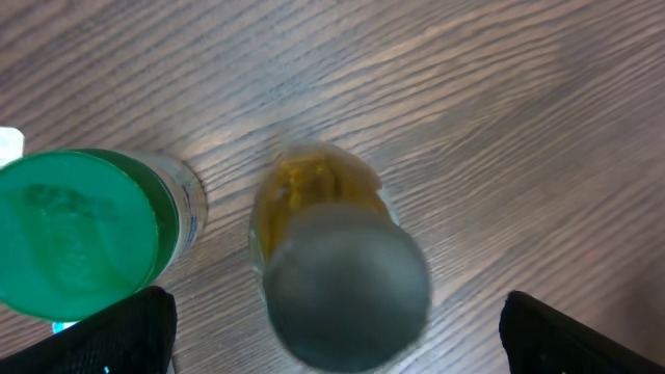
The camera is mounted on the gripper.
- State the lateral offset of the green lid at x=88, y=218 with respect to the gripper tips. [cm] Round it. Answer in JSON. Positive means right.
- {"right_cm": -9}
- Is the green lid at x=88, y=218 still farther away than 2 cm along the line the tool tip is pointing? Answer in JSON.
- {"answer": true}
